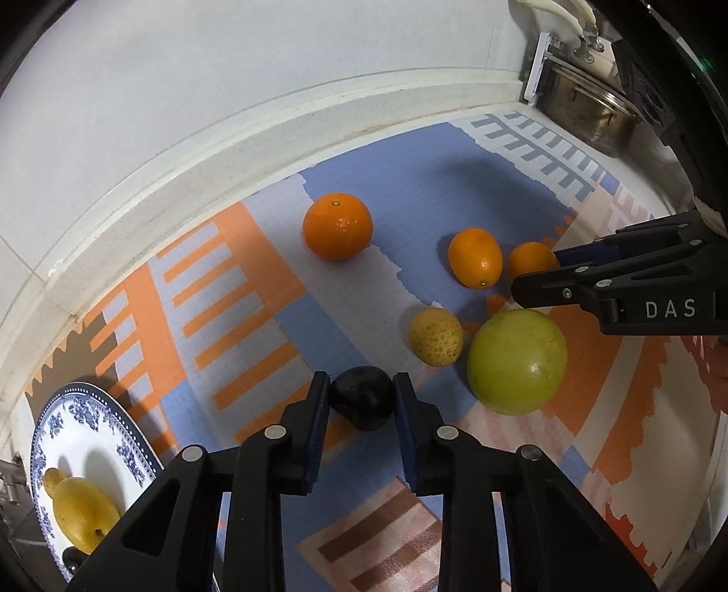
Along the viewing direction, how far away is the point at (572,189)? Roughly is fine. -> about 21cm
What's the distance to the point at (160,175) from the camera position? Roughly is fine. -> about 16cm
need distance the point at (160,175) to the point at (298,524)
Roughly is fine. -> about 24cm
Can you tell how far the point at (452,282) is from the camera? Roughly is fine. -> about 16cm
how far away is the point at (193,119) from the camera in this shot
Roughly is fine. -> about 15cm
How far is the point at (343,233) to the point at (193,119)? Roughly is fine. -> about 15cm
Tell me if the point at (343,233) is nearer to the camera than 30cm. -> yep
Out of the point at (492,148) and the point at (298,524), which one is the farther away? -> the point at (492,148)
